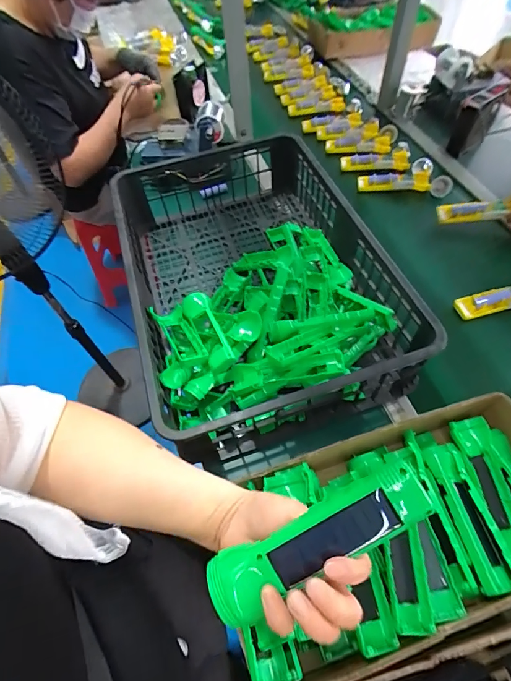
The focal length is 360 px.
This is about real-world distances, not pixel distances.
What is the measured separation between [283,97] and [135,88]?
40.5 centimetres

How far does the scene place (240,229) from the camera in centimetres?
80.7

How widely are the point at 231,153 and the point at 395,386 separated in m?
0.573

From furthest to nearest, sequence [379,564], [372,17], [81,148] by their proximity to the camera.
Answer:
[372,17] → [81,148] → [379,564]

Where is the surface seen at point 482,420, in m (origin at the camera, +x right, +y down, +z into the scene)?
(0.310, 0.109, 0.495)

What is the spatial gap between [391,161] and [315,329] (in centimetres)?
56.1

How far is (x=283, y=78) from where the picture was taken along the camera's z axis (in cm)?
107.1

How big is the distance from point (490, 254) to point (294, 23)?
997 mm

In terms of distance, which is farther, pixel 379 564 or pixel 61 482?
pixel 379 564

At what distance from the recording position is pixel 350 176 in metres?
0.885

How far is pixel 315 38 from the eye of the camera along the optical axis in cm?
111.0

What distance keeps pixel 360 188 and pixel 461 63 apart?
1.358 feet

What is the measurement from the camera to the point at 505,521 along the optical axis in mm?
455

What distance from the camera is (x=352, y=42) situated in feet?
3.679

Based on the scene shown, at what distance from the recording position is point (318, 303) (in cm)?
63.0

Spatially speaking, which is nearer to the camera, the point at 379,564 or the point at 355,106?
the point at 379,564

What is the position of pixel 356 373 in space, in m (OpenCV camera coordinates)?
(0.128, 0.042, 0.457)

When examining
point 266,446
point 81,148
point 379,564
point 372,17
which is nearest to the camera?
point 379,564

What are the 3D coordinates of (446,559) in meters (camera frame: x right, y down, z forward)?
(0.224, 0.256, 0.423)

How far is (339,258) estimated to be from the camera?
698 mm

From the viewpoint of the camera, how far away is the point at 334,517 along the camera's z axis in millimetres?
252

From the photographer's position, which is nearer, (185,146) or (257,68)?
(185,146)

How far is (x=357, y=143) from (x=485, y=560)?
873 mm
